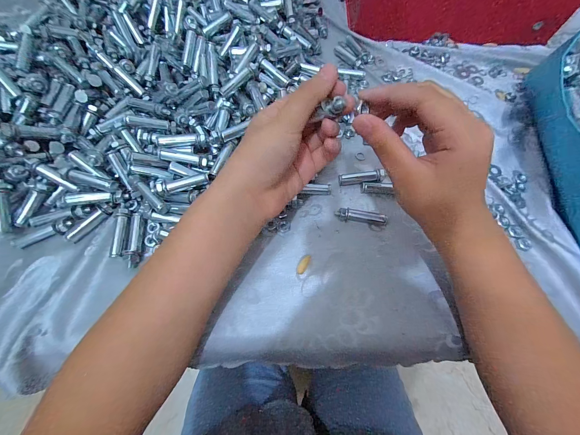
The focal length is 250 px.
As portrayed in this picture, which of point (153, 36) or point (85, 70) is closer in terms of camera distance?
point (85, 70)

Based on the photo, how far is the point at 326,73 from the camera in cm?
17.2

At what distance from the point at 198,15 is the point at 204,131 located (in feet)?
0.587

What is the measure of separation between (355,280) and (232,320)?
12.5 centimetres

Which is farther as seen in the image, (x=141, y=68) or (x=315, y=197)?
(x=141, y=68)

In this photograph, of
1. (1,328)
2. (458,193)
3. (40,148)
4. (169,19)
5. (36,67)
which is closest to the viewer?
(458,193)

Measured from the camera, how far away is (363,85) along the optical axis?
34.0 centimetres

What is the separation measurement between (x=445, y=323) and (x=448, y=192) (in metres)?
0.141

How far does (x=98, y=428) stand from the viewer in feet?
0.548

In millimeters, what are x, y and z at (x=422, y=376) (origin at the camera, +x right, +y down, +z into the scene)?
(476, 574, 892)

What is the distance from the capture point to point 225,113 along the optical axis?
0.914 ft

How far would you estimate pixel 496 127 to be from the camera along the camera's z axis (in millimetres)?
318

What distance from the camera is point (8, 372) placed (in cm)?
21.3

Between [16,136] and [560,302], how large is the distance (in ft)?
1.808

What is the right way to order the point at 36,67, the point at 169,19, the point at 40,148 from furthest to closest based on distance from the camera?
the point at 169,19, the point at 36,67, the point at 40,148

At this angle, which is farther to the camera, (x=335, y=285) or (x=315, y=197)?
(x=315, y=197)

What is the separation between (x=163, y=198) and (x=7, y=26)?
402 millimetres

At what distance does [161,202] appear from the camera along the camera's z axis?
0.820 ft

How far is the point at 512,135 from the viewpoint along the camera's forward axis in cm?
31.3

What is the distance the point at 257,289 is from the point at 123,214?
0.509 ft

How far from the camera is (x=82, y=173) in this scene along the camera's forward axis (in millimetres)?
248

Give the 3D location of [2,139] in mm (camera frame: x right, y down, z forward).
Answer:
(-271, -73, 234)

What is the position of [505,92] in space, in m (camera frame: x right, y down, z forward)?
(0.294, -0.170, 0.338)
